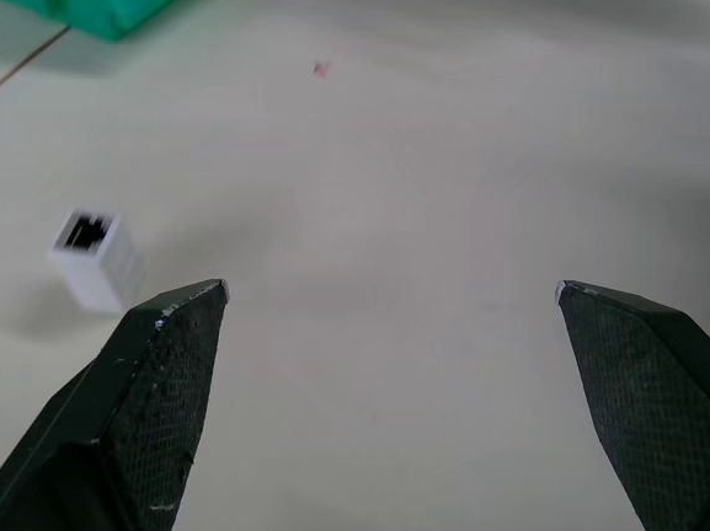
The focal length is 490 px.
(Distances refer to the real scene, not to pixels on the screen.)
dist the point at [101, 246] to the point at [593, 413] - 13.3cm
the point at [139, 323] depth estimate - 7.1cm
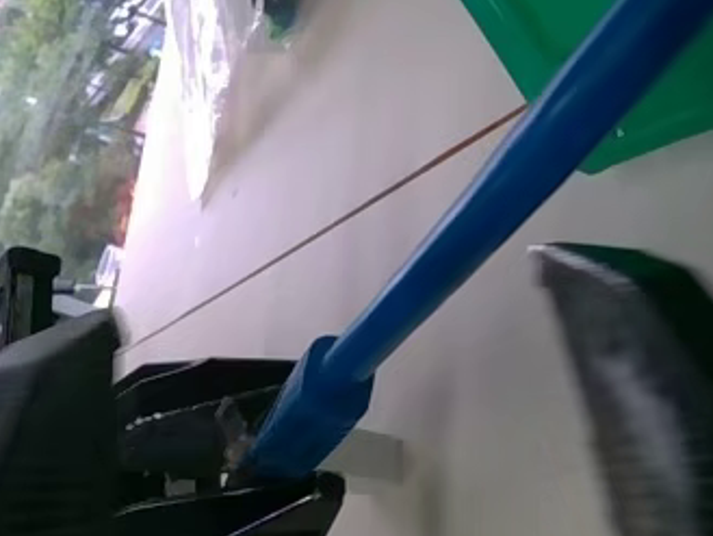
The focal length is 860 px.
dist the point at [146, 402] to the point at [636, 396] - 10.0cm
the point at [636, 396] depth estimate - 8.3cm
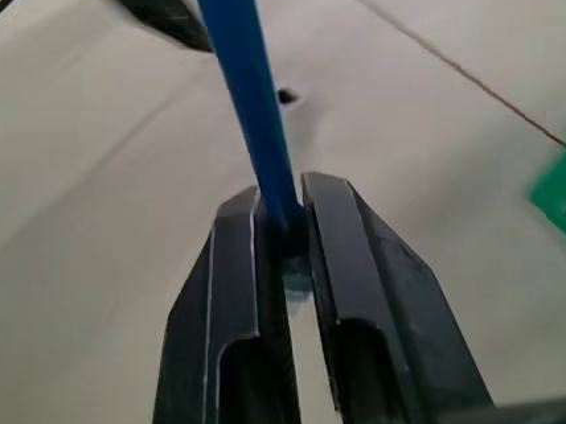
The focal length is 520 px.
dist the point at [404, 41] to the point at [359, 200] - 29.3cm
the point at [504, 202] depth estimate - 27.5cm
